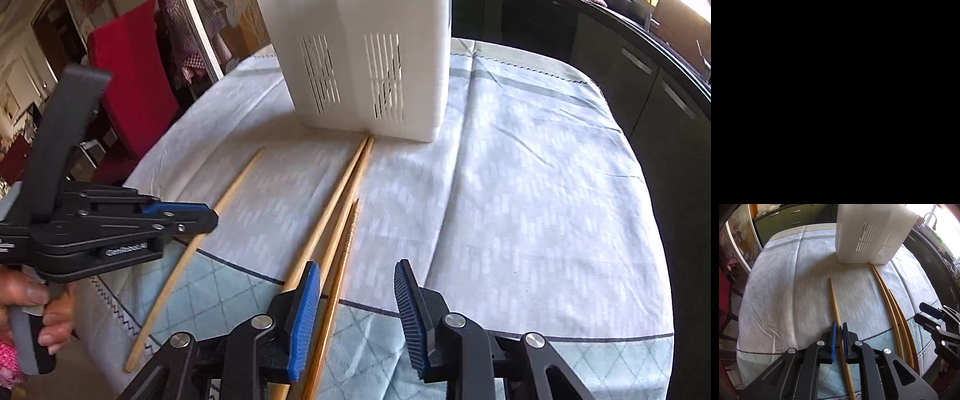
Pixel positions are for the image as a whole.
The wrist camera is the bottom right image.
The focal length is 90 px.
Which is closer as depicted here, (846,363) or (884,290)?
(846,363)

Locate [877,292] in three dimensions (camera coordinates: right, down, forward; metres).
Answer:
(0.071, -0.019, 0.160)

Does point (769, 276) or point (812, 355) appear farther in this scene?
point (769, 276)

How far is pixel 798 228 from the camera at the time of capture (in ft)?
0.821

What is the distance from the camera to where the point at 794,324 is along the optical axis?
0.121 meters

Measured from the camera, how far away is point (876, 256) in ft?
0.554

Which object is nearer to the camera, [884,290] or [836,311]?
[836,311]

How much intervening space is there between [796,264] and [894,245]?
0.676 ft

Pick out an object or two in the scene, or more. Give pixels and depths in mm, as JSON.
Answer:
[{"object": "white slotted utensil holder", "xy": [866, 234], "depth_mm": 115}]

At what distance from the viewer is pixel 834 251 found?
19.3cm

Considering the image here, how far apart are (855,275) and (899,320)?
11.8cm

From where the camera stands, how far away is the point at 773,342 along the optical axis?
105mm

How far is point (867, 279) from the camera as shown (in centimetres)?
16.8

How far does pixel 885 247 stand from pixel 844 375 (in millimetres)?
229

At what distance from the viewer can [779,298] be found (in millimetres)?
134

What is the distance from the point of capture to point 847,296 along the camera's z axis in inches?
5.87

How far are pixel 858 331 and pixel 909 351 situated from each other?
111 mm

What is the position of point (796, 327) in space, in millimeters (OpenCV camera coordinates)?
(-60, 35, 120)
